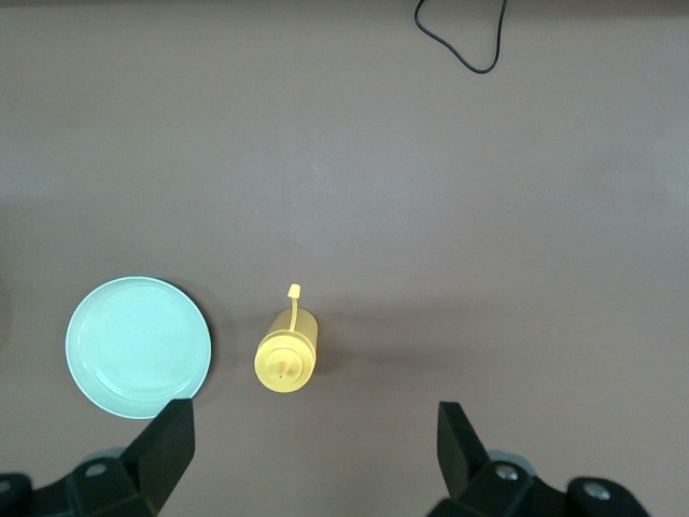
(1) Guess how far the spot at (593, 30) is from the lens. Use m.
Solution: Estimated at 0.581 meters.
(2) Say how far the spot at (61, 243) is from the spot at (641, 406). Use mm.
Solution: 872 millimeters or so.
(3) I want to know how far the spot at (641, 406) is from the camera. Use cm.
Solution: Somewhere near 61.0 centimeters.
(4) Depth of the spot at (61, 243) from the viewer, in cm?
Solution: About 58.3 centimeters.
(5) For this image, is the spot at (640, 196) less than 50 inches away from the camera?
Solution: yes
